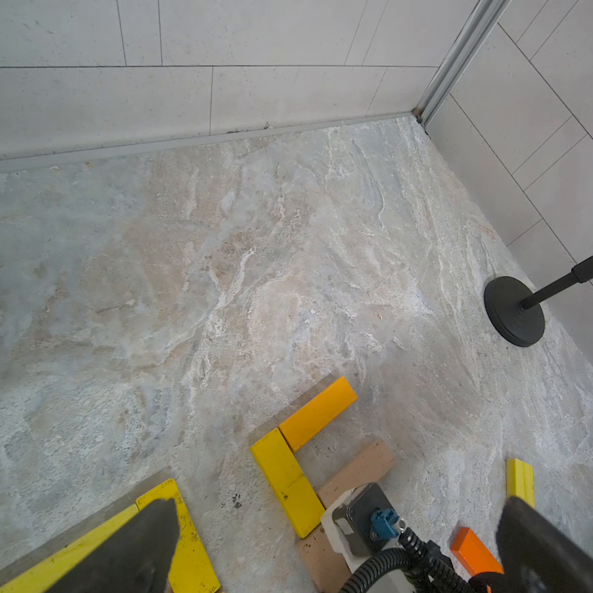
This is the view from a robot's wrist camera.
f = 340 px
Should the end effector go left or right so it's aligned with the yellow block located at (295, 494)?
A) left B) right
A) left
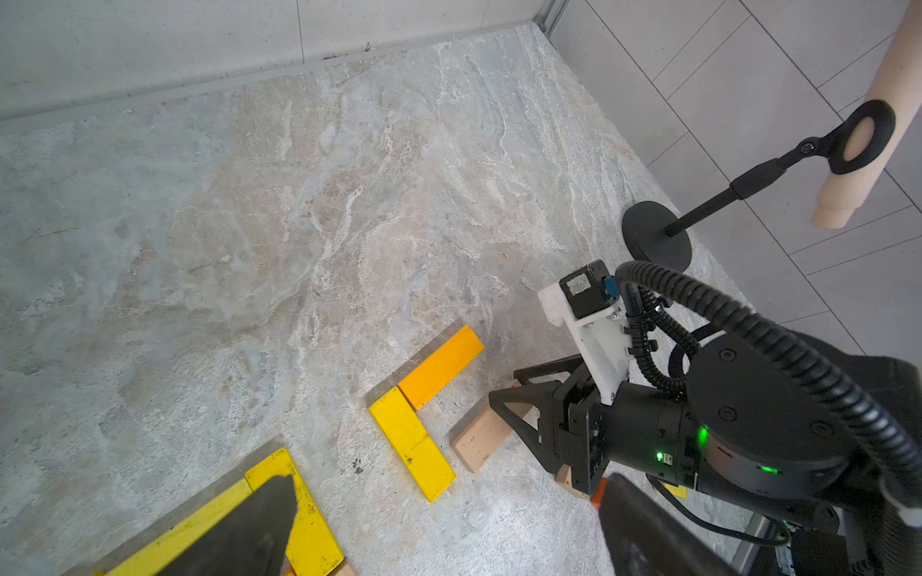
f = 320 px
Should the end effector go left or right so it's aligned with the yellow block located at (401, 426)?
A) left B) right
A) left
